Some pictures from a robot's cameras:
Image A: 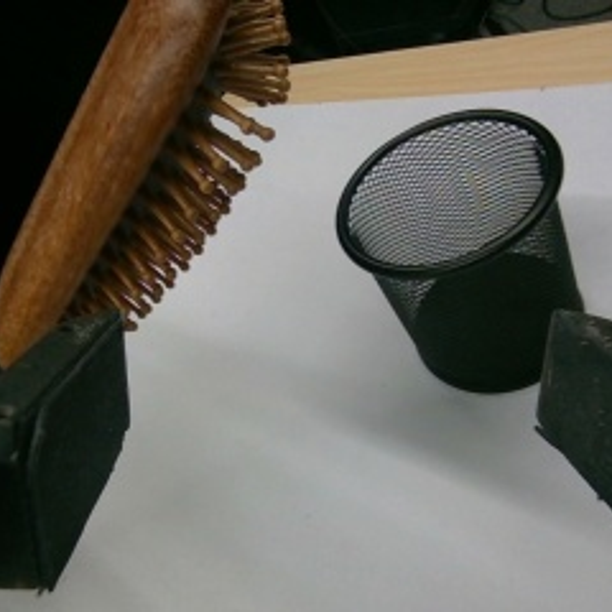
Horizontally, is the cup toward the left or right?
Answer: Right.
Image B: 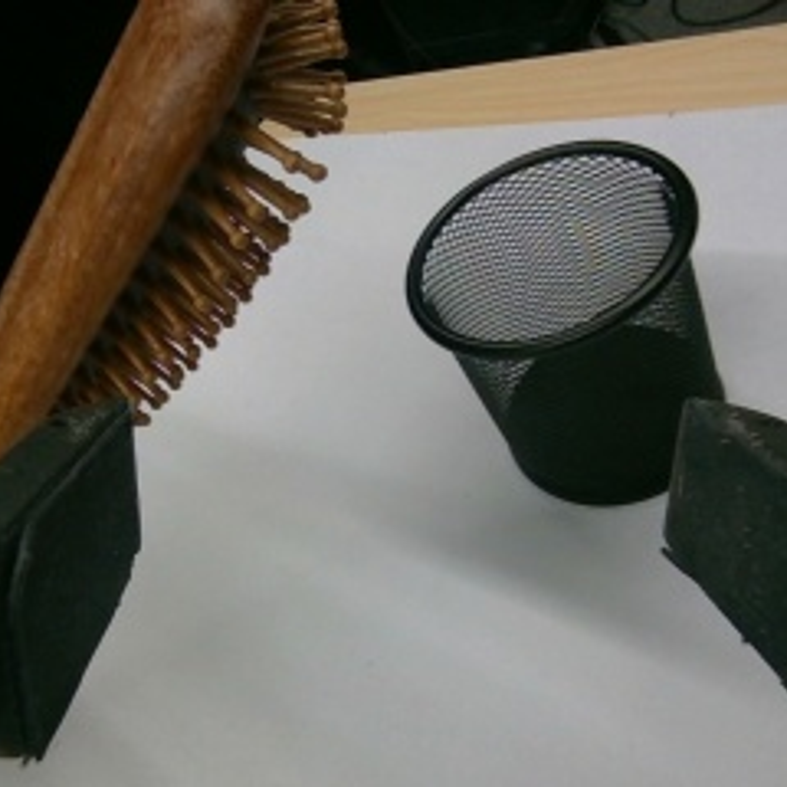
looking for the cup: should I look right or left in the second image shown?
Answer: Right.
